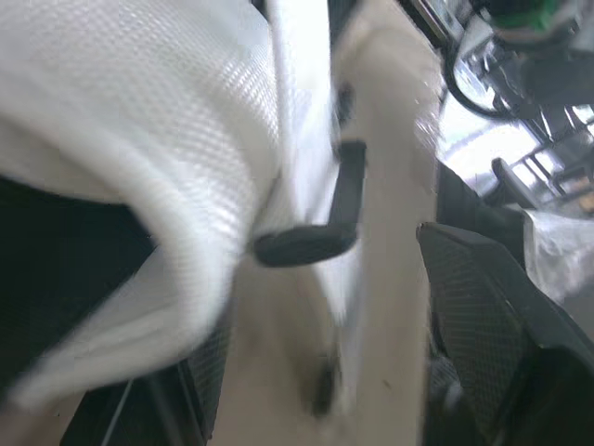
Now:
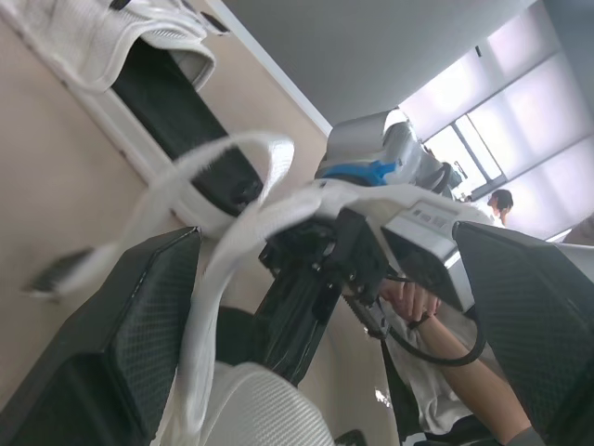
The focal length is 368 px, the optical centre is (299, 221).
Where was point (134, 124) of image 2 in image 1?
out of view
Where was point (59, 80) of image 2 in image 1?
out of view
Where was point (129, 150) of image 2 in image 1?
out of view
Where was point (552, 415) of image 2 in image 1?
on the gripper
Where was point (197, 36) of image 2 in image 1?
out of view
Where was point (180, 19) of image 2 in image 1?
out of view
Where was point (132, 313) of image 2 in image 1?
on the gripper
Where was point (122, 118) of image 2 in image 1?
out of view
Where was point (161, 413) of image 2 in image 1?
on the gripper
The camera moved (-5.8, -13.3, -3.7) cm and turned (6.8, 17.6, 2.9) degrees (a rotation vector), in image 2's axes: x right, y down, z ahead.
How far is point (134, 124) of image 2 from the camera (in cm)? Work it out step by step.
Same point in image 1: out of view, so can't triangulate
Depth by eye ≈ 19.9 cm
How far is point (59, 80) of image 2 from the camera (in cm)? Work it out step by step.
Same point in image 1: out of view, so can't triangulate
Depth by eye ≈ 19.8 cm
